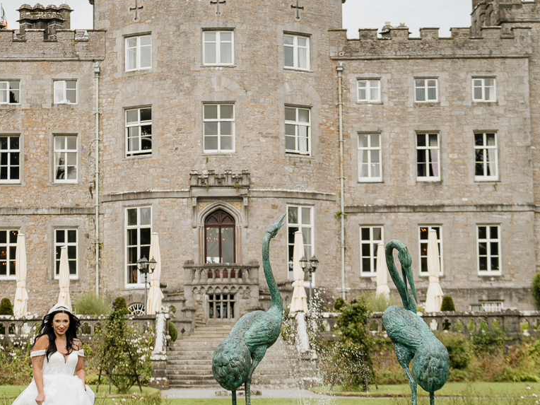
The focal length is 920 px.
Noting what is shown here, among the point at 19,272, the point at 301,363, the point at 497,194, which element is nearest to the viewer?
the point at 301,363

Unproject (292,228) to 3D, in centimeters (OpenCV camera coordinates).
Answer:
(75, 92, 3196)

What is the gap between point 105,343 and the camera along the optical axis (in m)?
19.2

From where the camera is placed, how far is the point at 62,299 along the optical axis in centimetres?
2402

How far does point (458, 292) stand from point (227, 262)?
8372 mm

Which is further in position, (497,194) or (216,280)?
(497,194)

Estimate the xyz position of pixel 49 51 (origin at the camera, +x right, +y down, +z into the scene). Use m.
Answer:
(-7.95, -5.41, 33.11)

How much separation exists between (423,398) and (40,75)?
70.7 feet

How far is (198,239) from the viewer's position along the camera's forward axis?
31.1 meters

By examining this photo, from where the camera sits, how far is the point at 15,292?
103 ft

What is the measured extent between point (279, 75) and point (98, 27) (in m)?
6.83

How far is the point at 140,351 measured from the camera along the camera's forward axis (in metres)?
20.0

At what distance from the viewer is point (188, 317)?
27051 mm

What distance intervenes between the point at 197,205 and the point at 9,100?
26.6 ft

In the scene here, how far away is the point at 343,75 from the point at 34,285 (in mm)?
13362

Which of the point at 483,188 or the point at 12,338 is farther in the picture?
the point at 483,188

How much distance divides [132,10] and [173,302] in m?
10.7

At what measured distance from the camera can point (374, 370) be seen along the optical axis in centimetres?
2196

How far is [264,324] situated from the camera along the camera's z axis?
29.0 feet

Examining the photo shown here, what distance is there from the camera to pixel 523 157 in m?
34.2

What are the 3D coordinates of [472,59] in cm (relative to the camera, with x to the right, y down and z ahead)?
(732, -519, 3433)

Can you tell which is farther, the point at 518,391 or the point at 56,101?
the point at 56,101

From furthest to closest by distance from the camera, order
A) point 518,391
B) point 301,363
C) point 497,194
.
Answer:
1. point 497,194
2. point 301,363
3. point 518,391
